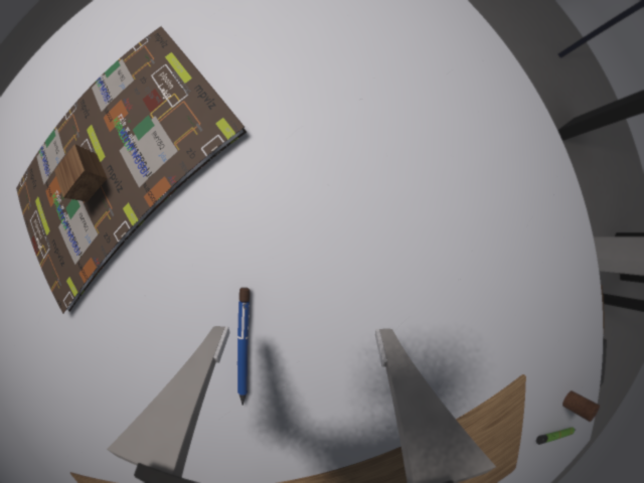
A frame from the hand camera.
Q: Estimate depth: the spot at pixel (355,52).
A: 17.0 centimetres
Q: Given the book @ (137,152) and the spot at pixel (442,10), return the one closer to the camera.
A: The book @ (137,152)
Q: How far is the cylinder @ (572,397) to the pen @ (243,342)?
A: 41.5 centimetres
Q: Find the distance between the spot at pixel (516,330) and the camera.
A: 18.6 centimetres
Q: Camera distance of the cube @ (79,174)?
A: 11.7 centimetres
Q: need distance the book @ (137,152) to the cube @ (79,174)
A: 4.6 centimetres
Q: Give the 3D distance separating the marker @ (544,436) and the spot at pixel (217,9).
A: 61.7 centimetres
